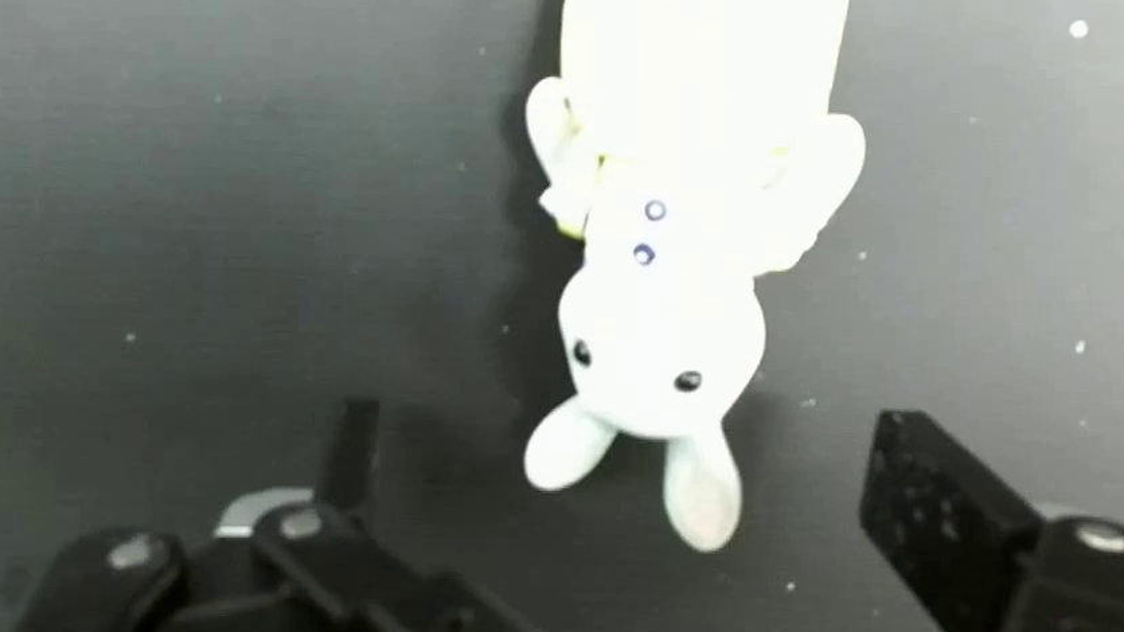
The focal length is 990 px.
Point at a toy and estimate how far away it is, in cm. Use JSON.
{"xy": [687, 116], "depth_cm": 14.7}
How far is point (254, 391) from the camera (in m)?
0.177
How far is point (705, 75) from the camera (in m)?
0.145
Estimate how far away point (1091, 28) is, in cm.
17.2
